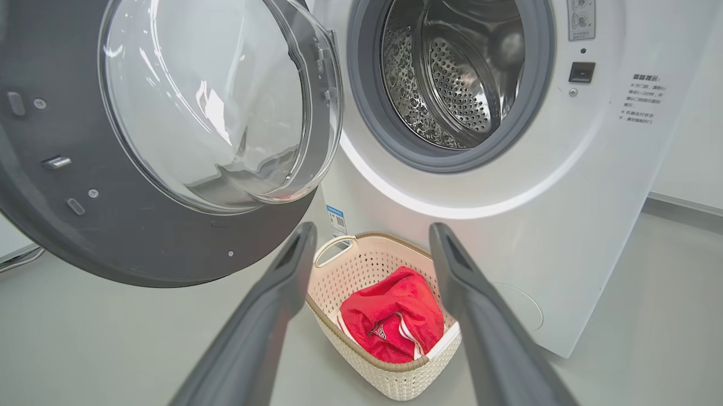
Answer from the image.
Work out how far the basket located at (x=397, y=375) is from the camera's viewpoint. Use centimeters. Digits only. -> 39
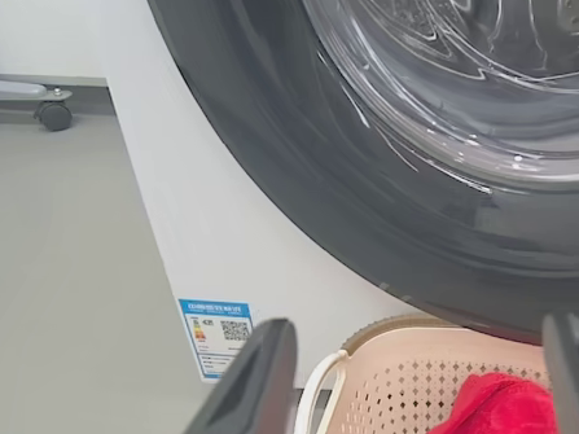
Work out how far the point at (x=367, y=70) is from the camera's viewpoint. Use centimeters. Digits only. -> 44
